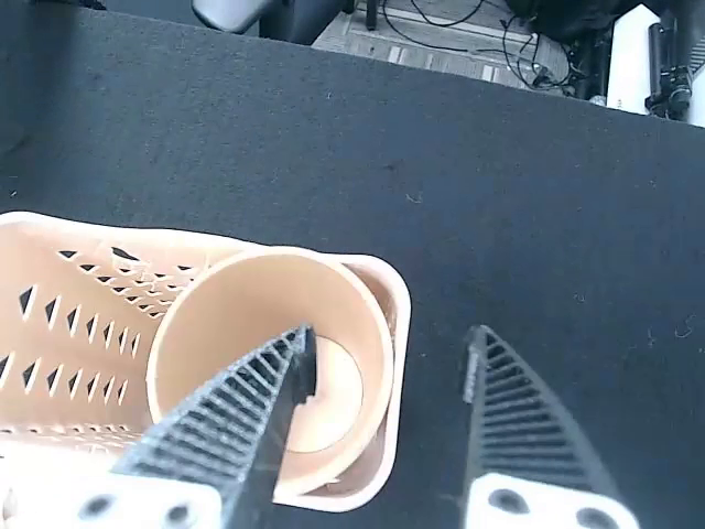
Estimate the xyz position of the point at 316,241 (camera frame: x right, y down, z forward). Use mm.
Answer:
(-19, -10, 318)

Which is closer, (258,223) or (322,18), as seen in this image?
(258,223)

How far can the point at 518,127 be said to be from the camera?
1.082ft

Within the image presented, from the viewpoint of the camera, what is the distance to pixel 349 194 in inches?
12.78

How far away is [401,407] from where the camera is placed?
29.2cm

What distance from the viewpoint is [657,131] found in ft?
1.061

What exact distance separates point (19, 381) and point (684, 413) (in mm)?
327

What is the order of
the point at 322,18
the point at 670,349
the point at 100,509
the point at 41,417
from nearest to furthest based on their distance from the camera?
the point at 100,509 < the point at 41,417 < the point at 670,349 < the point at 322,18

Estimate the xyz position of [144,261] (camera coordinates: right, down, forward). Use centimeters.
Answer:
(-7.6, 0.1, 19.0)

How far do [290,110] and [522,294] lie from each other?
7.68 inches

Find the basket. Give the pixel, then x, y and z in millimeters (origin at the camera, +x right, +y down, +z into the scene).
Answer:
(77, 320), at (-113, 26, 212)

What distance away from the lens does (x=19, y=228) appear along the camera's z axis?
0.169 metres

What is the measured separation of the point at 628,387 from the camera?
28.6 cm

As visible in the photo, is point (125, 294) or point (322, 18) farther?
point (322, 18)

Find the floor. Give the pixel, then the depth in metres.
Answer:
(360, 28), 0.792 metres

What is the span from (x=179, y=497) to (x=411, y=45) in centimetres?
80.1

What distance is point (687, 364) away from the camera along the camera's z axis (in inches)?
11.29

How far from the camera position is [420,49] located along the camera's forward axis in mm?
773

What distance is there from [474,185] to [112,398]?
240 millimetres
